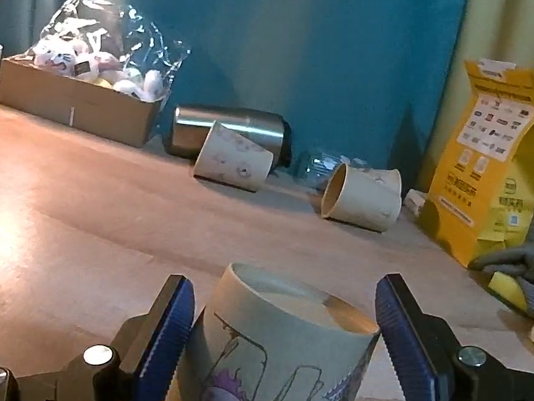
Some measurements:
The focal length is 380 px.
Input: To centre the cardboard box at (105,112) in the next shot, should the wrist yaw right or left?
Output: left
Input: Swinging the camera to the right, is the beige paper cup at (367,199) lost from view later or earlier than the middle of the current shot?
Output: later
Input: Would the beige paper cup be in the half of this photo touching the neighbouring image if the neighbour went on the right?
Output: yes
